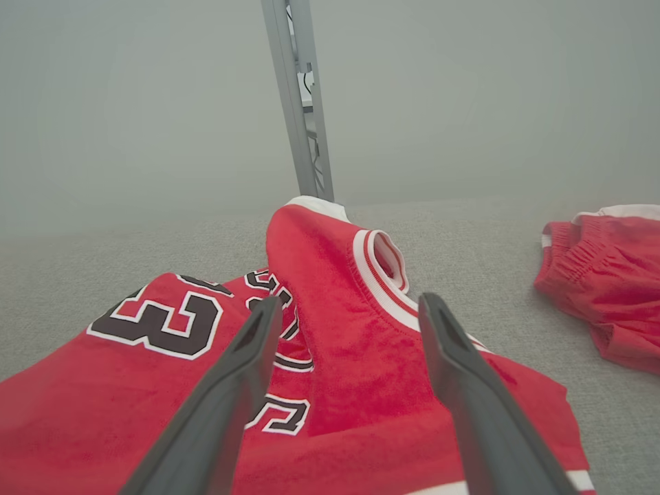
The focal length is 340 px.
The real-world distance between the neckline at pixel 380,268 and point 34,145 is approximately 0.84 metres.
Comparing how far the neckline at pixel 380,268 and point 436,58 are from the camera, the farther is point 436,58.
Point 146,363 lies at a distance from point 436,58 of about 0.61 metres.
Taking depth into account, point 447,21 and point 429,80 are 0.09 metres apart.
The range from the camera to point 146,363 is 0.19 metres.
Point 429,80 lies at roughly 0.60 metres from the camera.
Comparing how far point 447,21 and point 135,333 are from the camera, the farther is point 447,21.
